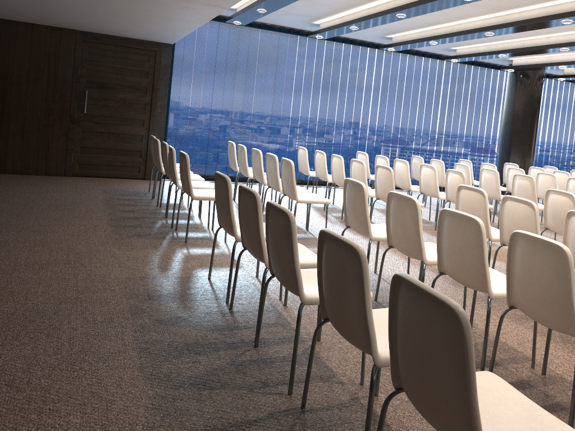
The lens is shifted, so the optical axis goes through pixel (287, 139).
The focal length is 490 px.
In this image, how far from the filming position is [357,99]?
10.5 metres

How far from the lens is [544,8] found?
6482 millimetres

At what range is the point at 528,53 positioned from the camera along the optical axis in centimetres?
873

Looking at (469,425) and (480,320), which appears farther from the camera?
(480,320)

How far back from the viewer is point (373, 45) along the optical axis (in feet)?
34.7

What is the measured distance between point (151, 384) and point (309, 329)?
3.75ft

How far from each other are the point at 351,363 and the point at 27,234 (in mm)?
3445

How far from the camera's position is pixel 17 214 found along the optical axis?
17.7 feet

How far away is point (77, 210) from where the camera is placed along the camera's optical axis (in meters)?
5.91

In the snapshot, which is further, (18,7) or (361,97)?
(361,97)

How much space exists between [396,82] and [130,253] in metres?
7.84

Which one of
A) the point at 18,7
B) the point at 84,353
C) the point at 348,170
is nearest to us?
the point at 84,353

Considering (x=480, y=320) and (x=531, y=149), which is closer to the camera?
(x=480, y=320)

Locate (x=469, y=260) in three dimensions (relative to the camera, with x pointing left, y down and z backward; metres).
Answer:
(-1.07, 0.71, -2.90)

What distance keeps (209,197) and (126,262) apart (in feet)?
3.80

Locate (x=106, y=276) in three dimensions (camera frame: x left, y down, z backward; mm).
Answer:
(1390, 1055, -3776)

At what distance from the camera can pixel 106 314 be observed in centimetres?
311

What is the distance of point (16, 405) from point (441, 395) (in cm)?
181

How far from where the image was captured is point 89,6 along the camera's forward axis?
5974 millimetres

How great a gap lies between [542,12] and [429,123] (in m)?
4.96

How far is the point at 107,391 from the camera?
2.29m

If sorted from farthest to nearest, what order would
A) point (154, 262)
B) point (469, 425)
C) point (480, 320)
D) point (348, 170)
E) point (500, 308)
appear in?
point (348, 170) → point (154, 262) → point (500, 308) → point (480, 320) → point (469, 425)

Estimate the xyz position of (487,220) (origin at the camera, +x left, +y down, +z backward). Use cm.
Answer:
(-180, 73, -444)
